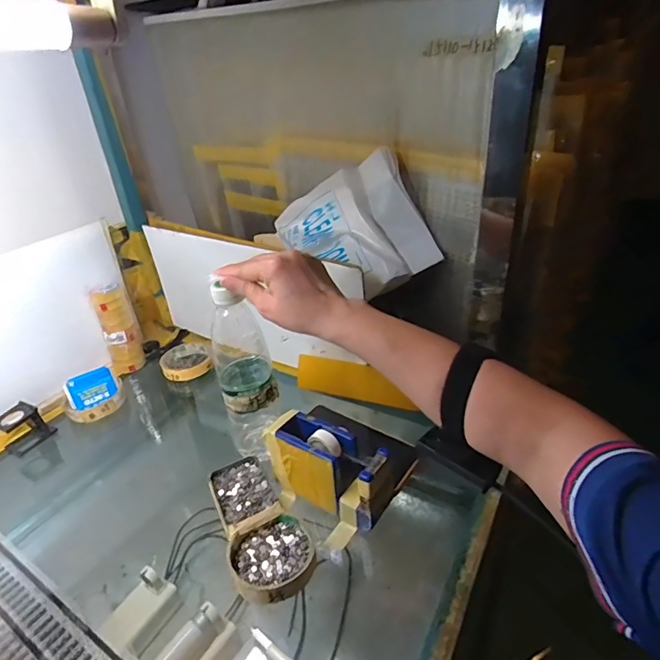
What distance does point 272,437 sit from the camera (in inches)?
19.24

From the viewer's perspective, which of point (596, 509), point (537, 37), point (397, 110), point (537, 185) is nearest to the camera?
point (596, 509)

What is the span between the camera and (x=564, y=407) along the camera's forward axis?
33.6cm

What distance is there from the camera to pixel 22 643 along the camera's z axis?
38.6 cm

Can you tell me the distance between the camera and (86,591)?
2.273 ft

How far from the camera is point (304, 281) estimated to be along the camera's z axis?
421 millimetres

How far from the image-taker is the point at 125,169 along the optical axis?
73.0 cm

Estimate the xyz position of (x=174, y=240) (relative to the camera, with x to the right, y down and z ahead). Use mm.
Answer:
(-251, -145, 735)

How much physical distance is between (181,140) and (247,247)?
38.1cm

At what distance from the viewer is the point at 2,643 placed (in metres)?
0.389

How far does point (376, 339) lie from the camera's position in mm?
398

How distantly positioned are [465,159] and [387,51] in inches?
6.73

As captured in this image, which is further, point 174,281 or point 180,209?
point 180,209

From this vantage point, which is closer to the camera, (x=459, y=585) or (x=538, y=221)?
(x=459, y=585)

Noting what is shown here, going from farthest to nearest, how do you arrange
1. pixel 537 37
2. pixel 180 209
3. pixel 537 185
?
pixel 180 209 → pixel 537 185 → pixel 537 37

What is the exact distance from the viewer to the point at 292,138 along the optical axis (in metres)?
0.722

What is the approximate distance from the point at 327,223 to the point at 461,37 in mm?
274

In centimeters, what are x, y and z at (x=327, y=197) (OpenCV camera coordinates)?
(-0.4, -19.4, 66.3)

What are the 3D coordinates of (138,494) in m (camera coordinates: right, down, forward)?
(-0.342, 0.294, 0.812)

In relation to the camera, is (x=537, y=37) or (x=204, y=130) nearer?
(x=537, y=37)

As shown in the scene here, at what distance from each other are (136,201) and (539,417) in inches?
27.23

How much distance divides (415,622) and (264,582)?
259mm
